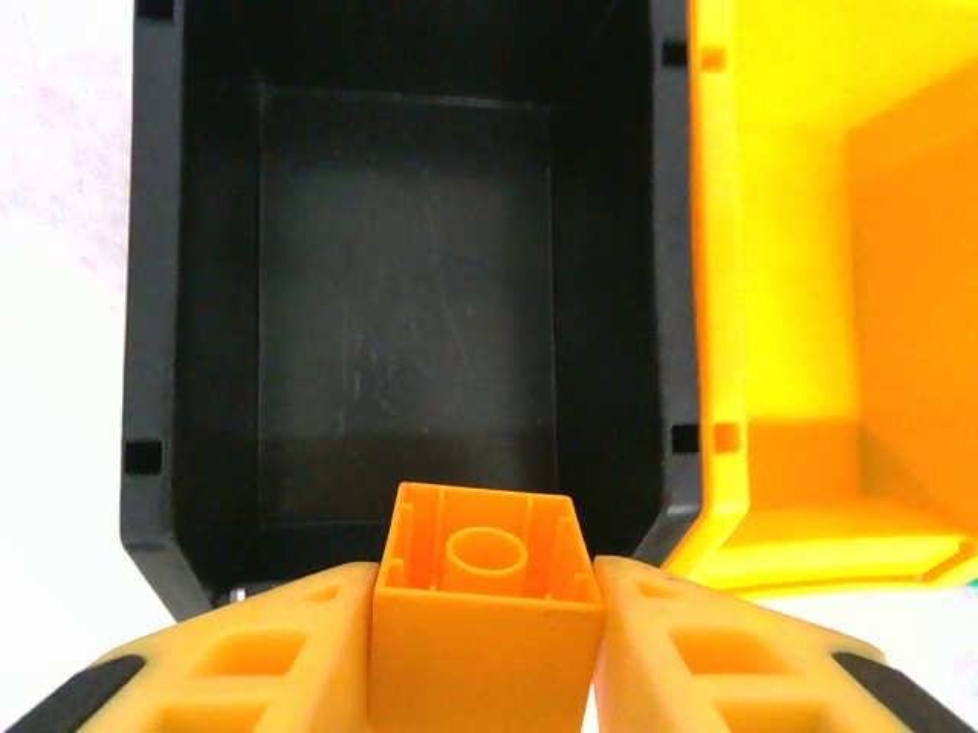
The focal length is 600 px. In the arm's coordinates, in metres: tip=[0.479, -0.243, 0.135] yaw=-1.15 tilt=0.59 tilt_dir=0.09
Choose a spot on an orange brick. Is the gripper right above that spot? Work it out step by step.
Orange brick: pixel (483, 553)
Where the gripper would land: (485, 595)
Gap right in the image ≈ 0.001 m
Gap up in the image ≈ 0.006 m
Image right, in the arm's axes = (cos(yaw), sin(yaw)) = (cos(-1.15), sin(-1.15)) = (0.408, -0.913)
Image up, in the arm's axes = (-sin(yaw), cos(yaw)) = (0.913, 0.408)
Move = gap right × image right + gap up × image up = 0.001 × (0.408, -0.913) + 0.006 × (0.913, 0.408) = (0.006, 0.002) m
New position = tip + move = (0.479, -0.243) + (0.006, 0.002) = (0.485, -0.241) m
Distance to move = √(0.006² + 0.002²) = 0.006 m
Lined up (within 0.02 m)? 0.006 < 0.02, so yes
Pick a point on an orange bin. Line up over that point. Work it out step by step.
Orange bin: pixel (795, 306)
Where the gripper would land: (485, 595)
Gap right in the image ≈ 0.143 m
Gap up in the image ≈ 0.070 m
Image right, in the arm's axes = (cos(yaw), sin(yaw)) = (cos(-1.15), sin(-1.15)) = (0.408, -0.913)
Image up, in the arm's axes = (-sin(yaw), cos(yaw)) = (0.913, 0.408)
Move = gap right × image right + gap up × image up = 0.143 × (0.408, -0.913) + 0.070 × (0.913, 0.408) = (0.122, -0.102) m
New position = tip + move = (0.479, -0.243) + (0.122, -0.102) = (0.601, -0.345) m
Distance to move = √(0.122² + (-0.102)²) = 0.159 m
Lined up to begin with (within 0.02 m)? 0.159 ≥ 0.02, so no
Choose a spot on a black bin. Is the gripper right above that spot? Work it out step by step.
Black bin: pixel (153, 306)
Where the gripper would land: (485, 595)
Gap right in the image ≈ -0.059 m
Gap up in the image ≈ 0.050 m
Image right, in the arm's axes = (cos(yaw), sin(yaw)) = (cos(-1.15), sin(-1.15)) = (0.408, -0.913)
Image up, in the arm's axes = (-sin(yaw), cos(yaw)) = (0.913, 0.408)
Move = gap right × image right + gap up × image up = -0.059 × (0.408, -0.913) + 0.050 × (0.913, 0.408) = (0.022, 0.074) m
New position = tip + move = (0.479, -0.243) + (0.022, 0.074) = (0.501, -0.169) m
Distance to move = √(0.022² + 0.074²) = 0.077 m
Lined up (within 0.02 m)? 0.077 ≥ 0.02, so no
